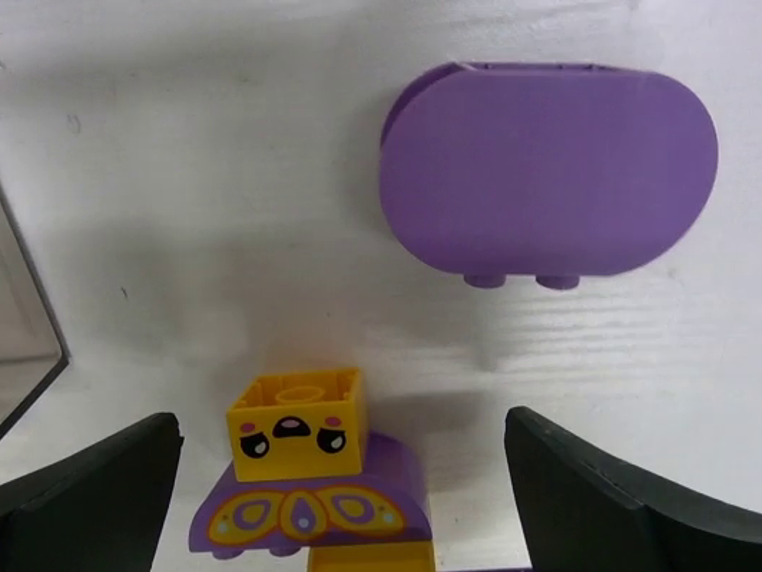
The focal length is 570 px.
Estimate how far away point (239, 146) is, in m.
0.136
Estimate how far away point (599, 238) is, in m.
0.109
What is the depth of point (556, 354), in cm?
16.3
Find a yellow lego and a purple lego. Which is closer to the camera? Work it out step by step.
Yellow lego: at (298, 423), depth ≈ 13.7 cm
Purple lego: at (556, 172), depth ≈ 10.5 cm
Comparison: 10.5 < 13.7
Answer: purple lego
